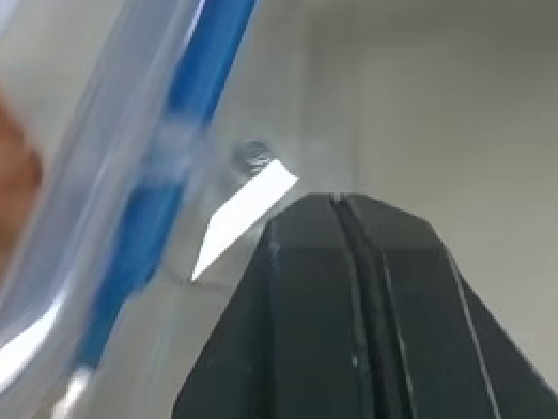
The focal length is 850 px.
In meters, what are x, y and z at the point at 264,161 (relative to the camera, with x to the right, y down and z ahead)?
(-0.004, -0.011, 0.197)

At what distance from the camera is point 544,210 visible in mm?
200

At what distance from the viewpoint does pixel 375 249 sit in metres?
0.078

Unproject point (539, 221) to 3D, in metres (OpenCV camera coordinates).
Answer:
(0.061, 0.003, 0.199)

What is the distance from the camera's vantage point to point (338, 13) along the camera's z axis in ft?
0.730

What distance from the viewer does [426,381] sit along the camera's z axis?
2.53 inches

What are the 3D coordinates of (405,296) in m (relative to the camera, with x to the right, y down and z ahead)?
(0.011, 0.007, 0.072)

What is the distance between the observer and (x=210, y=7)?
5.13 inches

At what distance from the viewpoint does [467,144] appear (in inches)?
8.13

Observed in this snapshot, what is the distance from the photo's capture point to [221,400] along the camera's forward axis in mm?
66

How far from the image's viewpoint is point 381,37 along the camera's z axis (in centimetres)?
22.0

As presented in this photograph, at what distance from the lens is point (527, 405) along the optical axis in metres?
0.064
